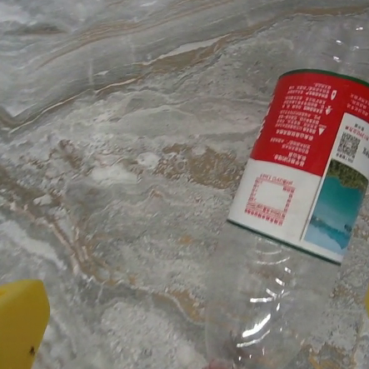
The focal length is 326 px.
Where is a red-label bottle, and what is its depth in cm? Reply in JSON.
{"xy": [312, 160], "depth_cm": 15.8}
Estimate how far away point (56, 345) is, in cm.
23.2
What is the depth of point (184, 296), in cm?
21.9
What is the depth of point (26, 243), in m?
0.254
